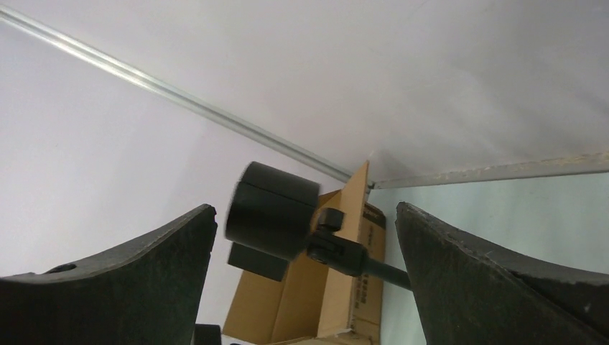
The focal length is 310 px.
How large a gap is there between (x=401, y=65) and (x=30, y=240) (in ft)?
2.574

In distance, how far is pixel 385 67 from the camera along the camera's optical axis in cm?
34.7

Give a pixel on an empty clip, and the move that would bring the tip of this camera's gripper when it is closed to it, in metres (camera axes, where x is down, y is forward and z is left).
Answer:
(273, 208), offset (-0.002, -0.015, 0.014)

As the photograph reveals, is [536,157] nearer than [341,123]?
Yes

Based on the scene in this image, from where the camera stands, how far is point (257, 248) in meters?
0.144

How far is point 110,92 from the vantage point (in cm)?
69.9

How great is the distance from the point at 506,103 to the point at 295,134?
17.67 inches

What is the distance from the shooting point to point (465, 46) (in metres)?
0.273

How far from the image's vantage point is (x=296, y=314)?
675 millimetres

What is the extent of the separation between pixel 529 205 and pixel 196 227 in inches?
16.11

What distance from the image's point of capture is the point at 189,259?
0.115 meters

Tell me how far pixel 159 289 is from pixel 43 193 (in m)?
0.758

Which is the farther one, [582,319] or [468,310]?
[468,310]

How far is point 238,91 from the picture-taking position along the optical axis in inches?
23.44

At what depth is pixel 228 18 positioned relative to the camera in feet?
1.238

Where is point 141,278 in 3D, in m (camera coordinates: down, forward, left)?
(0.028, 0.081, 0.044)

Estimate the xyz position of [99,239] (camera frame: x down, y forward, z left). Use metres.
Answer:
(0.144, 0.671, 0.455)

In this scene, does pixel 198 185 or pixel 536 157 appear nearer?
pixel 536 157

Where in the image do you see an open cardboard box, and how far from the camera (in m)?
[345,288], 0.433 m
